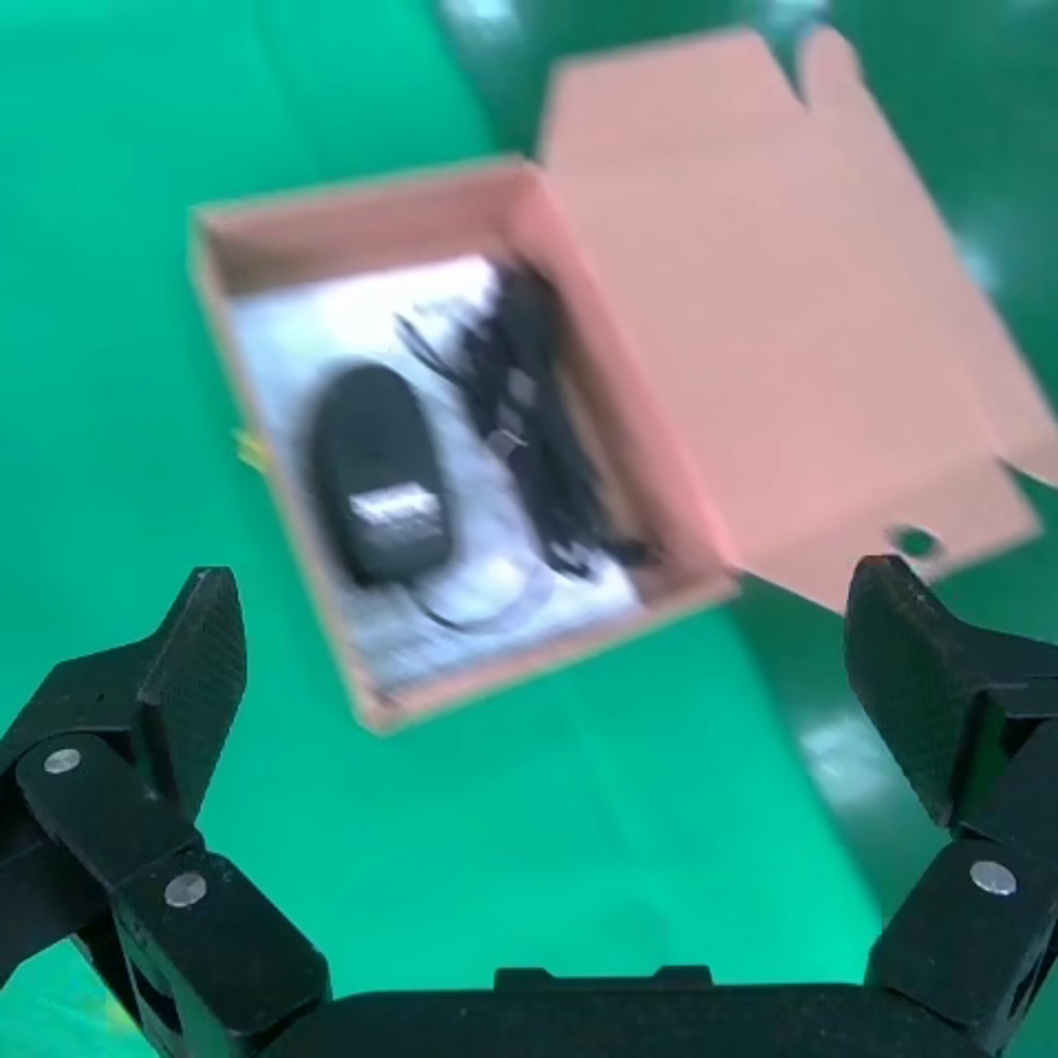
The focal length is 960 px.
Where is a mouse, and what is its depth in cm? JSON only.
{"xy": [380, 472], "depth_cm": 43.4}
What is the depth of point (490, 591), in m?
0.465
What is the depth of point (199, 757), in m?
0.124
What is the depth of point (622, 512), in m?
0.500
